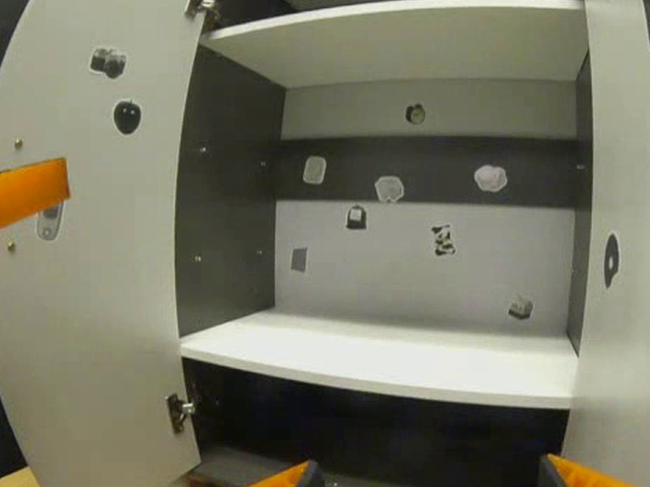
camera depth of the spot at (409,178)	58.7 centimetres
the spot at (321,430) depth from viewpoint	61.7 centimetres
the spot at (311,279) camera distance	65.5 centimetres
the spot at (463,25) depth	41.2 centimetres
